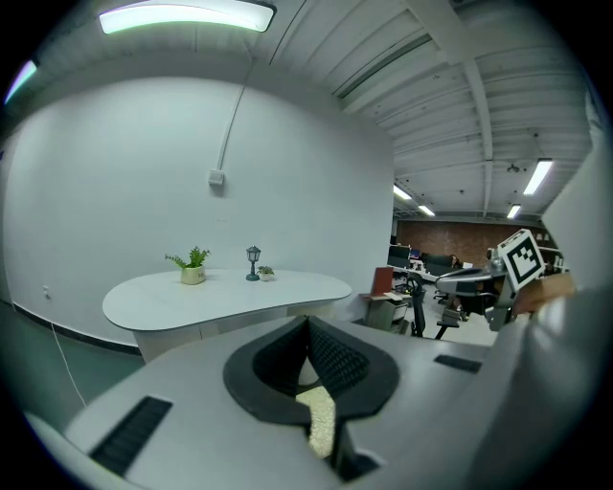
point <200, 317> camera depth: 39.7 cm.
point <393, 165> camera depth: 170.7 cm.
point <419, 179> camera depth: 275.5 cm.
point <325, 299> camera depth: 67.7 cm.
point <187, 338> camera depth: 39.1 cm.
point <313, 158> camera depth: 112.1 cm.
